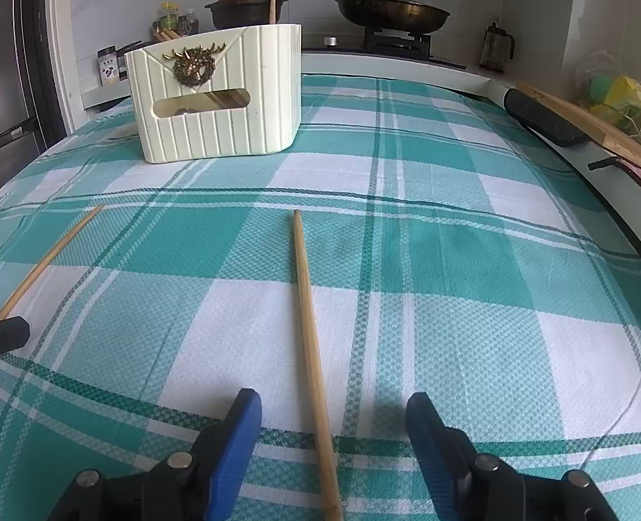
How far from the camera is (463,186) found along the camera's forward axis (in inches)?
10.23

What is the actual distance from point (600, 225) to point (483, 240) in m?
0.175

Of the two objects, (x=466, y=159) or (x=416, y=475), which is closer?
(x=416, y=475)

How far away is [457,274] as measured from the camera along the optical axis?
0.174 metres

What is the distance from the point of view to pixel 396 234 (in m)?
0.201

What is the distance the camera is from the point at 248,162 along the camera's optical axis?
287mm

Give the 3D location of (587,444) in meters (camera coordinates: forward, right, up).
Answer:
(0.093, 0.121, -0.076)

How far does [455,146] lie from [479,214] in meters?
0.149

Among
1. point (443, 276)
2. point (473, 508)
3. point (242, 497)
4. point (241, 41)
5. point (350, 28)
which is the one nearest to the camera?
point (473, 508)

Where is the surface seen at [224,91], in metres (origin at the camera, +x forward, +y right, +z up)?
(0.256, -0.084, 0.152)

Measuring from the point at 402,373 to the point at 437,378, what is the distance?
0.016 meters

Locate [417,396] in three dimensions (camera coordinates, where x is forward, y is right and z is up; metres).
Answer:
(0.103, 0.034, -0.047)

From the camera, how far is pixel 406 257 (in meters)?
0.185

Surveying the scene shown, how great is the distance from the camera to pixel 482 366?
0.129 meters

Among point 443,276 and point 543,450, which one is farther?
point 443,276

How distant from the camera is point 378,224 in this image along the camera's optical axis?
0.686ft

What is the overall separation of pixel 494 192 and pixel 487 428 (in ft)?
0.706

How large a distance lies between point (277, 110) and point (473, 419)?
0.277 meters

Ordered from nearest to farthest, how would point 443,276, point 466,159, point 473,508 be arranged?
1. point 473,508
2. point 443,276
3. point 466,159

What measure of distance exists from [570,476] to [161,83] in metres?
0.358

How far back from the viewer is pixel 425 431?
85 mm

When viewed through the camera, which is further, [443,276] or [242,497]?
[443,276]

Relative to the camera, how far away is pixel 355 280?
170 mm
